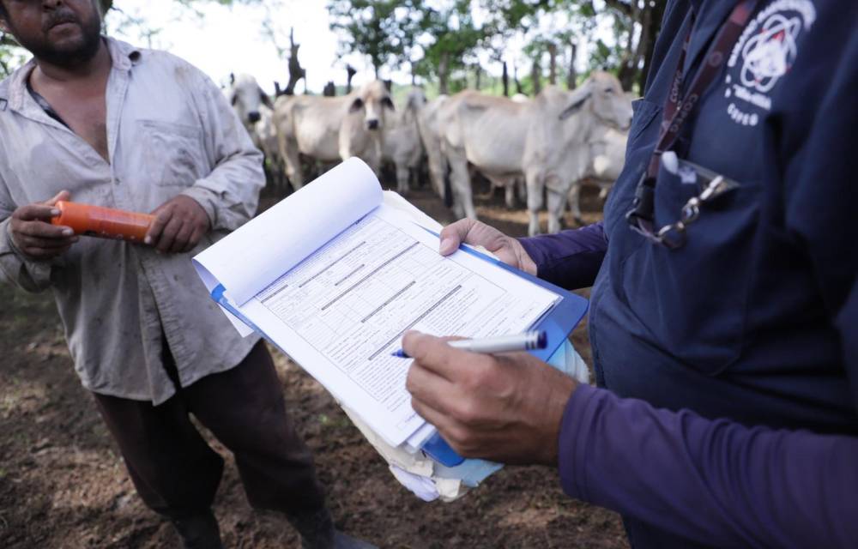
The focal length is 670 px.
* **closest to lens, the dark trousers or the blue clipboard at (548, 322):** The blue clipboard
* **camera depth of point (99, 315):** 1.140 metres
* **camera range to point (355, 392):** 0.607 metres
* **est. distance the dark trousers at (234, 425) to the blue clipboard at (548, 322):** 0.784 metres
* **camera-to-point (734, 448) distance:** 0.488 metres
* **Distance (point (560, 263), point (355, 392)):** 0.321 metres
* **camera range to point (560, 263):** 0.804 metres
